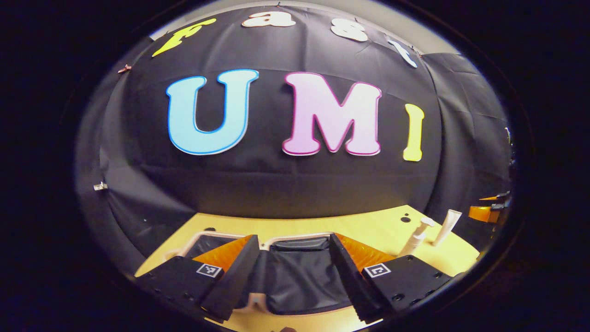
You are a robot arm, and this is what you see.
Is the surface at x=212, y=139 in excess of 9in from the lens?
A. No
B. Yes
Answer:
B
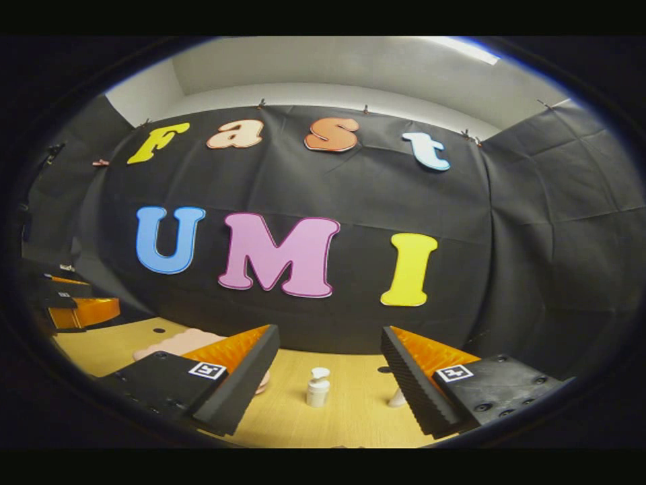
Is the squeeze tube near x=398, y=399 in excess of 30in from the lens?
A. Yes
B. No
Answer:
B
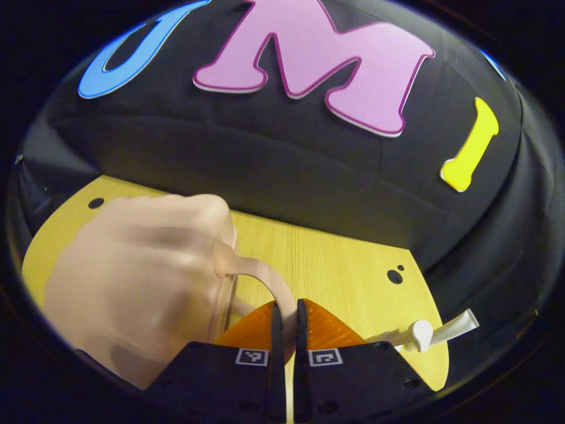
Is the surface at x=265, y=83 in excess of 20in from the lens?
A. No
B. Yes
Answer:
A
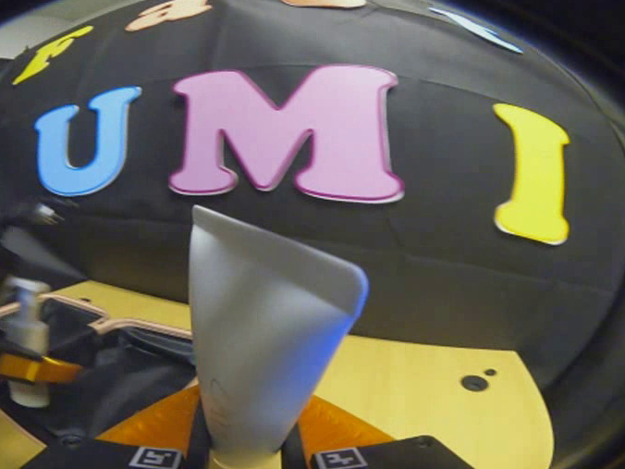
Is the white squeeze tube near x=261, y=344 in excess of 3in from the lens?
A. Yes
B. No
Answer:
B
